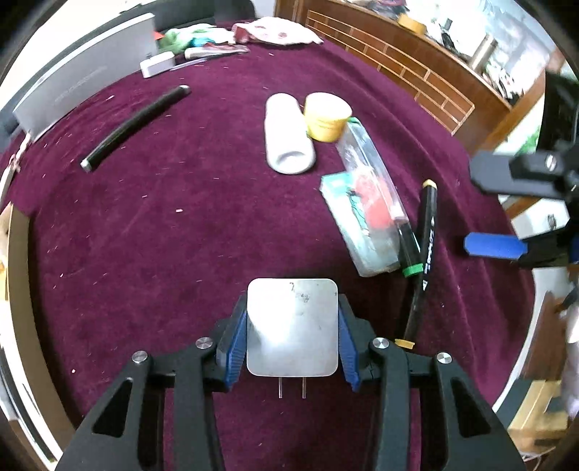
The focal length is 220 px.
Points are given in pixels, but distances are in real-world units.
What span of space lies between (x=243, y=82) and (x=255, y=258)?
0.223 metres

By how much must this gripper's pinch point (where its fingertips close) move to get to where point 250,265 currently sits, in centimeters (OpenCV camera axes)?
(-2.5, -2.1, 1.1)

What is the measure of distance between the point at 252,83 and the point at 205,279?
235mm

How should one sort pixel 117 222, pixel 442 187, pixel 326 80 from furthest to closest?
pixel 326 80, pixel 442 187, pixel 117 222

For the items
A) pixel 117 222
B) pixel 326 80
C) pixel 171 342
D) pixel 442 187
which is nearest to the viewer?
pixel 171 342

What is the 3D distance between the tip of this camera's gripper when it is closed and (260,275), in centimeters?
2.6

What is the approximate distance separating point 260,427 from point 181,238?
137mm

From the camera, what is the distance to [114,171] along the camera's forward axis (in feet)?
0.496

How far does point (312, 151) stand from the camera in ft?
0.495

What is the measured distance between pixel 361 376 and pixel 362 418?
0.094 m

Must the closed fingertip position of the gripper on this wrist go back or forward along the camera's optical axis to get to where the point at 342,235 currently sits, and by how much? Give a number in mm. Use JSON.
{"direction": "forward", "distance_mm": 27}

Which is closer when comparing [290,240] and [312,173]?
[290,240]

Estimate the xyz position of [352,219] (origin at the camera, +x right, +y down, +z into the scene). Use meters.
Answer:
(0.042, -0.017, 0.146)

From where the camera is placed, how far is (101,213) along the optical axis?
136 mm

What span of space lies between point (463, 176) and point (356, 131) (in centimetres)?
16.6

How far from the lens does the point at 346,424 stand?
0.109 meters

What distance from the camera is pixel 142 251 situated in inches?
5.22

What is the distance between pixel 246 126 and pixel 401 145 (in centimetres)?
16.3

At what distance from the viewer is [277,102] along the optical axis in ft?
0.536

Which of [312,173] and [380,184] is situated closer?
[380,184]

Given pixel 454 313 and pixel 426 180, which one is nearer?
pixel 454 313

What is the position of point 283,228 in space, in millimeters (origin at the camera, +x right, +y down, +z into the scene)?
(-5, -11, 153)

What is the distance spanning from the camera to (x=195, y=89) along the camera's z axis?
0.203m

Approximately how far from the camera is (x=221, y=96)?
201 millimetres

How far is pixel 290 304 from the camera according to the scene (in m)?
0.097

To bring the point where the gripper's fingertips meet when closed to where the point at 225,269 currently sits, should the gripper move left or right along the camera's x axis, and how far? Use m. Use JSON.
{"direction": "left", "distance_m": 0.041}

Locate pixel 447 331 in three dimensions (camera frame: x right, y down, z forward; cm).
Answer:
(13.0, 7.2, 13.8)
